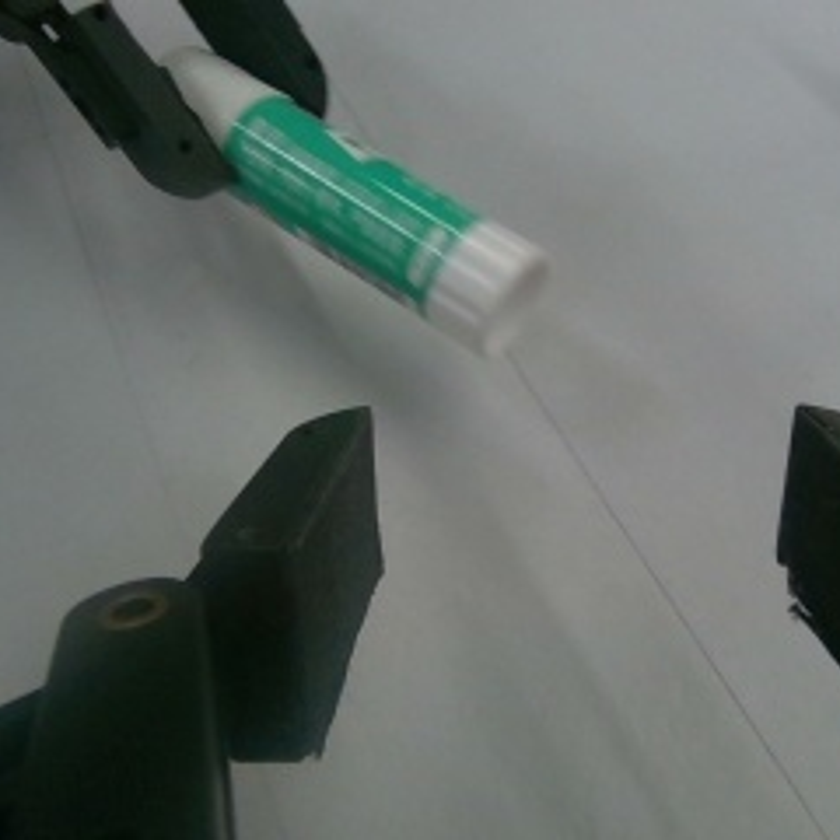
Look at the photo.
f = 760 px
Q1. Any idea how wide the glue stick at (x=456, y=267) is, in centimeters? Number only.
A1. 2.2

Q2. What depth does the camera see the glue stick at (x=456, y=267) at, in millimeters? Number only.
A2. 145

